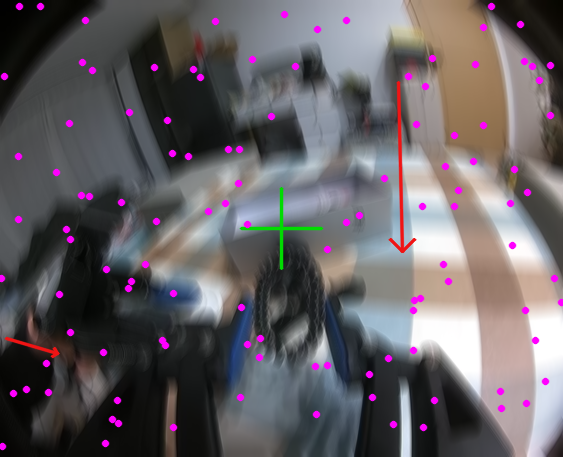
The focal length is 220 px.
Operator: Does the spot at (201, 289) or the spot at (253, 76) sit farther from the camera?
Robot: spot at (253, 76)
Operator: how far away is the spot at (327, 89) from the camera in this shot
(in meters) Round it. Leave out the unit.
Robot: 1.38
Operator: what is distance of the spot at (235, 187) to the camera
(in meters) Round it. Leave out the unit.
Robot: 0.55
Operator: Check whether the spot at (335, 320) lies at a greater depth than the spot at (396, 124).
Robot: No
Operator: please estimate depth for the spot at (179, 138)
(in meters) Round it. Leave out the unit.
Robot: 2.16
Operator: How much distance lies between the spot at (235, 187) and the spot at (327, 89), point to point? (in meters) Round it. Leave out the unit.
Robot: 1.43
